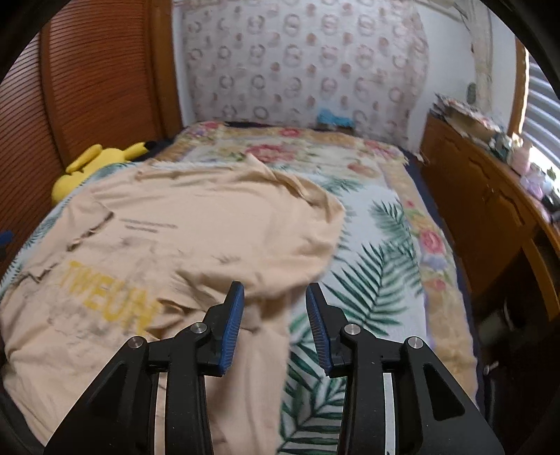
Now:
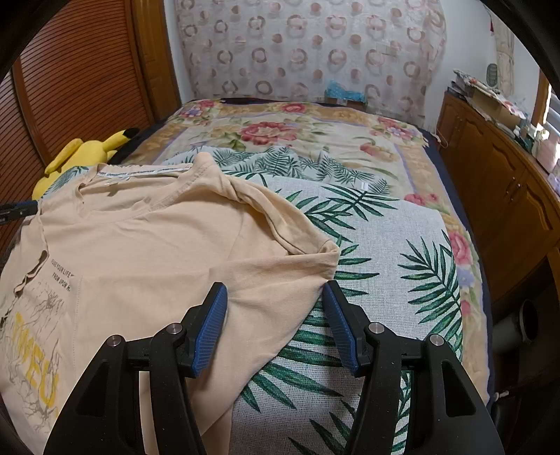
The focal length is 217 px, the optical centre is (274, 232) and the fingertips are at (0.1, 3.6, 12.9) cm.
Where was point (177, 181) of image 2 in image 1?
[233, 171]
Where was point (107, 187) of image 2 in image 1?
[168, 173]
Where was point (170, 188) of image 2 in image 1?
[229, 175]
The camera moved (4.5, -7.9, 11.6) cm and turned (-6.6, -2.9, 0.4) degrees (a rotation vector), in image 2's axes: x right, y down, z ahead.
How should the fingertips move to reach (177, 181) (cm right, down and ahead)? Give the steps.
In image 1: (233, 171)
Lens distortion: too large to triangulate
Estimated depth ~ 18.5 cm
Right of the camera ~ -9.1 cm
Down from the camera ~ -4.8 cm
Offset = (right, down, depth) - fingertips = (-9.1, -4.8, 18.5) - (0.1, 3.6, 12.9) = (-9.2, -8.4, 5.6) cm
Between the fingers? no
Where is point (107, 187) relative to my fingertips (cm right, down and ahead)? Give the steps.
In image 1: (168, 173)
Lens distortion: too large to triangulate
Estimated depth ~ 21.1 cm
Right of the camera ~ -21.3 cm
Down from the camera ~ -5.8 cm
Offset = (right, down, depth) - fingertips = (-21.3, -5.8, 21.1) - (0.1, 3.6, 12.9) = (-21.4, -9.4, 8.2) cm
Between the fingers? no
